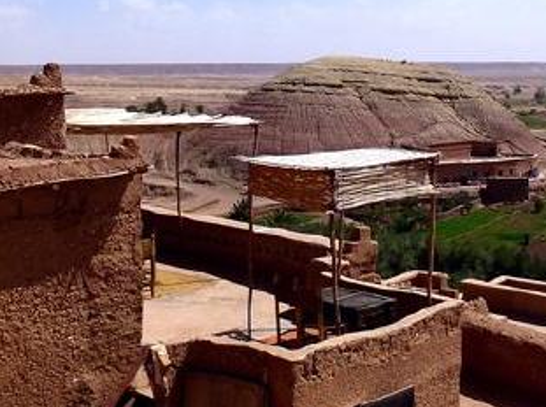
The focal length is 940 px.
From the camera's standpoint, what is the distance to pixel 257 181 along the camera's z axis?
1028cm

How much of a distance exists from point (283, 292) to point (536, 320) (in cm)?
612

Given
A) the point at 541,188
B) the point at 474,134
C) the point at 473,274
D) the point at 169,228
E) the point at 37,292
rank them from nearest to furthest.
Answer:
the point at 37,292, the point at 169,228, the point at 473,274, the point at 541,188, the point at 474,134

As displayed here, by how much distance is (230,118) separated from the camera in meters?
13.8

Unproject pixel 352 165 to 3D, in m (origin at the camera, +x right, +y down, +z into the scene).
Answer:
(0.80, -0.38, 9.46)

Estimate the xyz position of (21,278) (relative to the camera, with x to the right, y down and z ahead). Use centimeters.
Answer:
(-217, 65, 840)

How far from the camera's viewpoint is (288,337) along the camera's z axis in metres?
11.2

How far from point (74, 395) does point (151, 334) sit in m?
2.39

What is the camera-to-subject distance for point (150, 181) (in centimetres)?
5960

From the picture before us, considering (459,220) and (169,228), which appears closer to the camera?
(169,228)

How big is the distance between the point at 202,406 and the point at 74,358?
4.13 feet

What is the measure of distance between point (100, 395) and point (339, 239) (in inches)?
143

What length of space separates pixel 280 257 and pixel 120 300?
15.0ft

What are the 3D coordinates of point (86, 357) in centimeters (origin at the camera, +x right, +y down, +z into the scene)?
(-173, 143, 899)

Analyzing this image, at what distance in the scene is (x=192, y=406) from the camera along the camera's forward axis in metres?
8.89

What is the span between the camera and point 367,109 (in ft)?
236

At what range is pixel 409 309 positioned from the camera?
1104cm

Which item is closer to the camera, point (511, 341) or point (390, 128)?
point (511, 341)

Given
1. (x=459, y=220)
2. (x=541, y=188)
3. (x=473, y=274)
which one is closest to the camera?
(x=473, y=274)

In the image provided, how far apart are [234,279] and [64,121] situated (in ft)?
13.3

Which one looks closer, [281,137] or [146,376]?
[146,376]

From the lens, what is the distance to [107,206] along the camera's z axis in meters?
8.98

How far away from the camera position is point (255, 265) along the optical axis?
45.7 feet
